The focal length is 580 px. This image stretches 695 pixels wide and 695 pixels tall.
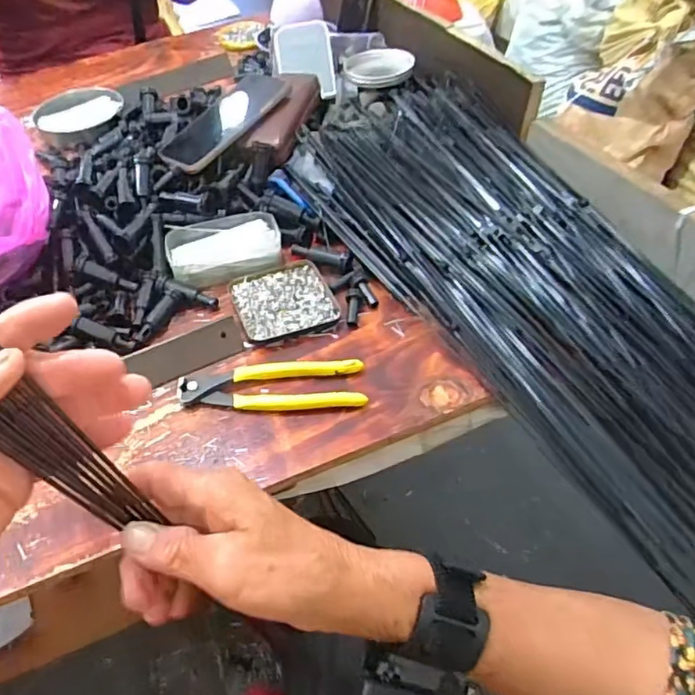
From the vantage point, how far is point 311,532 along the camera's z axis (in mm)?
276

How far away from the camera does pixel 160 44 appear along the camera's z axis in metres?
1.009

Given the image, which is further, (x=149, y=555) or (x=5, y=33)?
(x=5, y=33)

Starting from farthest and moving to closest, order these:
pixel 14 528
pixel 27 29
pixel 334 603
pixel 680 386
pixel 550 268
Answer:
pixel 27 29 → pixel 550 268 → pixel 680 386 → pixel 14 528 → pixel 334 603

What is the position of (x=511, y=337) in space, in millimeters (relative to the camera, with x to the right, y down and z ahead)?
(146, -7, 556)

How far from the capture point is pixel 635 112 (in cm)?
143.3

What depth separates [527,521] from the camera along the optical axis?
1.176 m

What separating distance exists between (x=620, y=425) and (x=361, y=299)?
0.254m

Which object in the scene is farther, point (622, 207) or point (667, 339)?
point (622, 207)

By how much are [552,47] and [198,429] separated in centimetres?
171.6

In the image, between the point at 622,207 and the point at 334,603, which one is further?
the point at 622,207

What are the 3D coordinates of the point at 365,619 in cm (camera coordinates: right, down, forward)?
(0.8, 13.1, 27.4)

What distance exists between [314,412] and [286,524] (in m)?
0.248

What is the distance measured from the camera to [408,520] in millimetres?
1187

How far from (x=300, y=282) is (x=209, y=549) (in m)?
0.385

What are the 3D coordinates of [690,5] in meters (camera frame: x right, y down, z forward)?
(0.685, -0.689, 1.333)

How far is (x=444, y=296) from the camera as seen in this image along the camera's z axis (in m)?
0.587

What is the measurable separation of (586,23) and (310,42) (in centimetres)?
122.6

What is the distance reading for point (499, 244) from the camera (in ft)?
1.963

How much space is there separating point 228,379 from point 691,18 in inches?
51.90

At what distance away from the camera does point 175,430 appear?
495mm

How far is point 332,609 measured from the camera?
26.9 centimetres

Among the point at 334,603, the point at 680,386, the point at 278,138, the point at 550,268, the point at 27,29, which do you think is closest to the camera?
the point at 334,603
